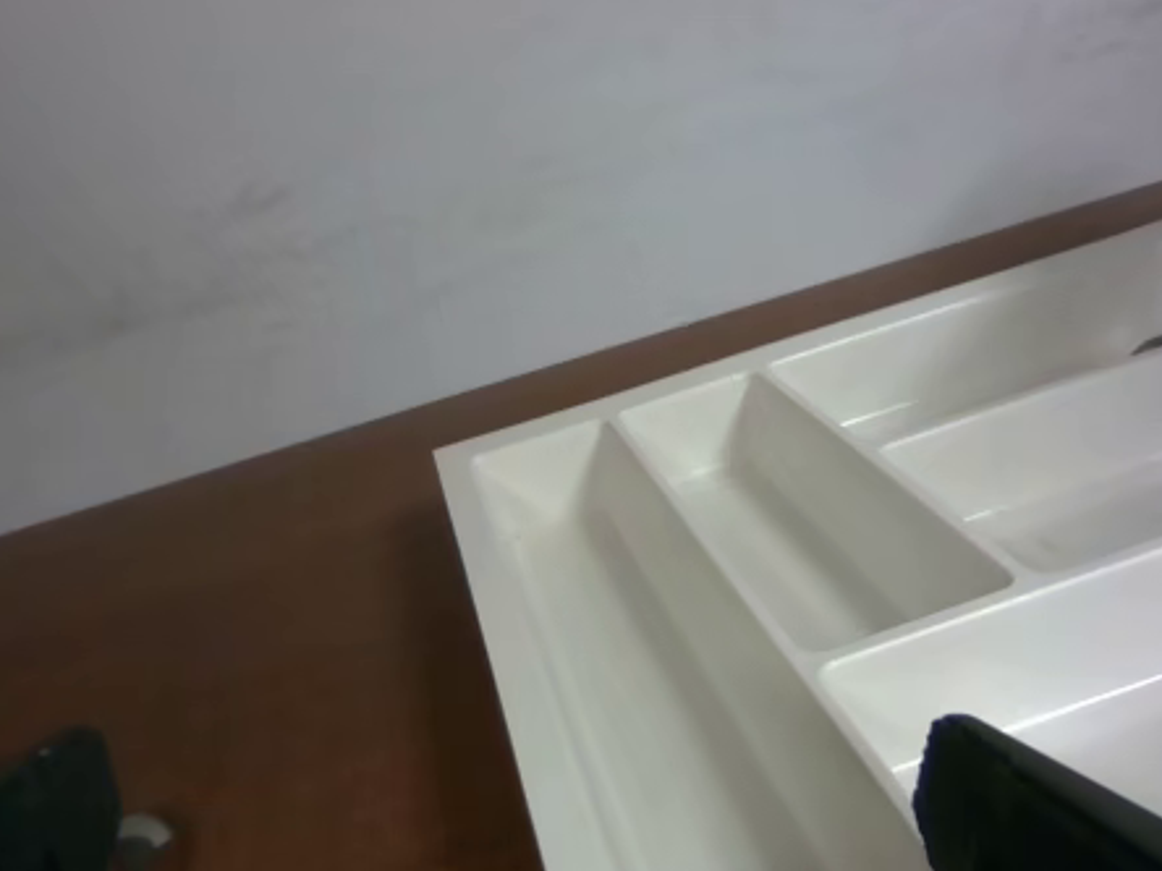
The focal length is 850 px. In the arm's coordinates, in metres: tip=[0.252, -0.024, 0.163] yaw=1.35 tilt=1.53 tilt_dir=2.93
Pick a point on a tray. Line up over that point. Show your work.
Tray: at (1092, 597)
Going straight down, the gripper lands: below the picture
Gap right in the picture: about 0.159 m
Gap up in the picture: about 0.151 m
Picture right, in the arm's axes = (cos(yaw), sin(yaw)) = (cos(1.35), sin(1.35)) = (0.219, 0.976)
Picture up, in the arm's axes = (-sin(yaw), cos(yaw)) = (-0.976, 0.219)
Move = gap right * picture right + gap up * picture up = 0.159 * (0.219, 0.976) + 0.151 * (-0.976, 0.219) = (-0.113, 0.188) m
Goal = tip + move = (0.252, -0.024) + (-0.113, 0.188) = (0.139, 0.164) m
Length of the move = sqrt((-0.113)^2 + 0.188^2) = 0.219 m
Lined up to begin with (within 0.02 m)? 0.219 >= 0.02, so no
